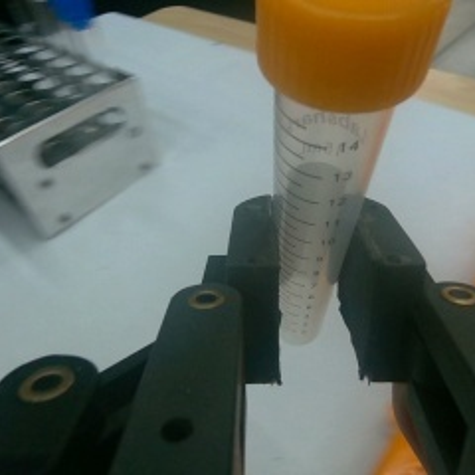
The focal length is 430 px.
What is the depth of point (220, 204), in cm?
30.4
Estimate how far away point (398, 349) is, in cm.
8.2
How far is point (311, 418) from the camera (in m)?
0.199
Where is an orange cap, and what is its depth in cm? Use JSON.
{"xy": [345, 50], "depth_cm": 4.9}
